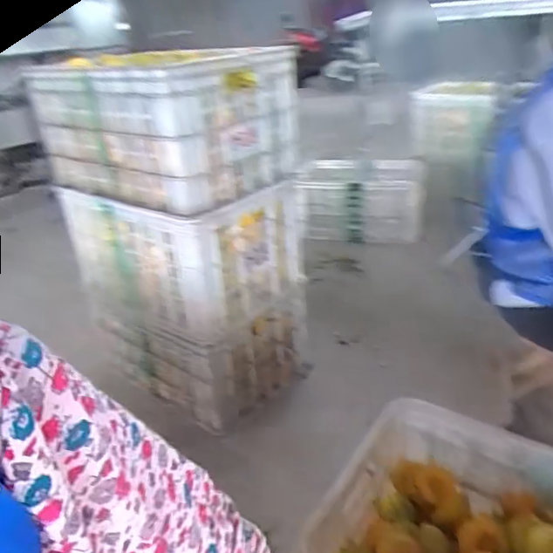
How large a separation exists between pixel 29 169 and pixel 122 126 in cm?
147.7

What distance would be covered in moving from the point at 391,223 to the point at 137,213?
1193 millimetres

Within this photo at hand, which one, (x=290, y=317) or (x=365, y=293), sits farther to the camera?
(x=365, y=293)

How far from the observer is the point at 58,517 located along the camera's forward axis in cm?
20.8

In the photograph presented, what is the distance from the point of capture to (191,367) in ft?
3.62

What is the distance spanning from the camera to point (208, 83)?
86.9 centimetres

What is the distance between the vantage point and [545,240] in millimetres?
892

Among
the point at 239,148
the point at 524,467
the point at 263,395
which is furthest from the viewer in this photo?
the point at 263,395

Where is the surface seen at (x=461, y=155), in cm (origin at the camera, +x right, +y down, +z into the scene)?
(74.5, -48.6, 204.7)

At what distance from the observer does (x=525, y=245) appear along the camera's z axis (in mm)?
928

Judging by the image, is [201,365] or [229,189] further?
[201,365]

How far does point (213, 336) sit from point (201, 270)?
14.5 centimetres

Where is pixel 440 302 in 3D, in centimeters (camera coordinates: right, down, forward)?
(59.3, 9.3, 183.7)

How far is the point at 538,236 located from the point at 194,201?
62.5 cm

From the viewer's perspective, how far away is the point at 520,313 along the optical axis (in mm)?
999

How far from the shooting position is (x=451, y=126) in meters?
2.03

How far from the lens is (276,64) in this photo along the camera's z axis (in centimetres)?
101.4

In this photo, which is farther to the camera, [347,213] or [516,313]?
[347,213]

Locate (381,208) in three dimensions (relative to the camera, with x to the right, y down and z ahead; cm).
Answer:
(40.2, -25.9, 194.9)

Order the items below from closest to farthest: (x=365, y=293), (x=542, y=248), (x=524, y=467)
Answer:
(x=524, y=467), (x=542, y=248), (x=365, y=293)

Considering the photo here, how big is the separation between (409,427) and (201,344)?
45.7 centimetres

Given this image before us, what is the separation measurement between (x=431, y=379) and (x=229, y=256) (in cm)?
124.0

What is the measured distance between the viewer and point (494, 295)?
40.96 inches
